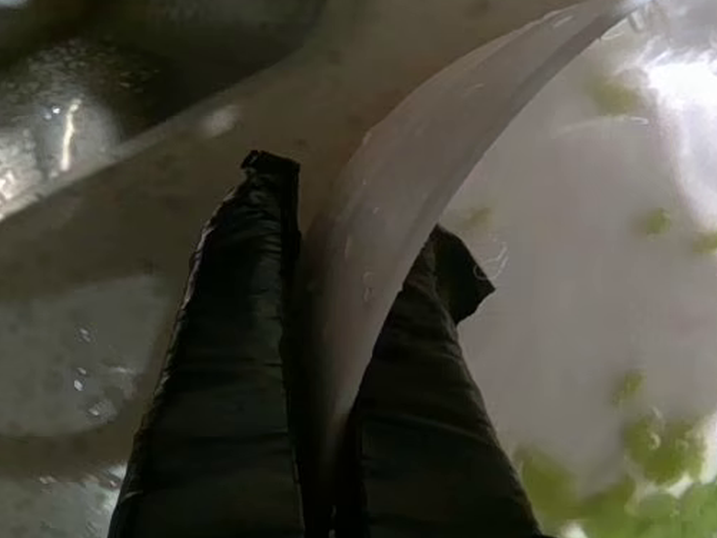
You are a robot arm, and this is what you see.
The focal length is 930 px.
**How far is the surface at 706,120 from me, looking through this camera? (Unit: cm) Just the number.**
15.3

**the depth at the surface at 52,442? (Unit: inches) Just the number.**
5.2

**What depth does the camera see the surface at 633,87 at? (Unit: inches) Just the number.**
5.9

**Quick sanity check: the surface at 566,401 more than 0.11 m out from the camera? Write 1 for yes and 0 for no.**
1

